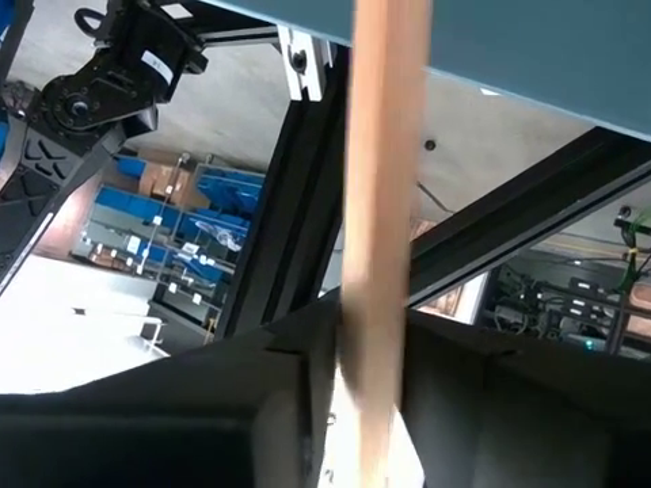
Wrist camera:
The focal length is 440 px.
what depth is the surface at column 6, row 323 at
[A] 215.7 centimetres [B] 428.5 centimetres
[B] 428.5 centimetres
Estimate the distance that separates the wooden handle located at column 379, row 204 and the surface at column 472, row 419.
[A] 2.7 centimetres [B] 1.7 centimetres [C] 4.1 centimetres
[C] 4.1 centimetres
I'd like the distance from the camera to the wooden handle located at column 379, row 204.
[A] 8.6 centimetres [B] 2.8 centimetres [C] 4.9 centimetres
[A] 8.6 centimetres
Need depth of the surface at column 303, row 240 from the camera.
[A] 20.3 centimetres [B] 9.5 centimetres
[A] 20.3 centimetres
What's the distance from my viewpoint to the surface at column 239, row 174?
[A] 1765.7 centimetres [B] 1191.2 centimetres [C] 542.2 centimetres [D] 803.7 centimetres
[C] 542.2 centimetres
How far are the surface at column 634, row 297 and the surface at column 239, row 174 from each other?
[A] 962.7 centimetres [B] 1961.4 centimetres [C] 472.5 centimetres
[C] 472.5 centimetres
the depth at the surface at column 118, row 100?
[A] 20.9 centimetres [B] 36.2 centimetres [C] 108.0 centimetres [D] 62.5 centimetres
[B] 36.2 centimetres
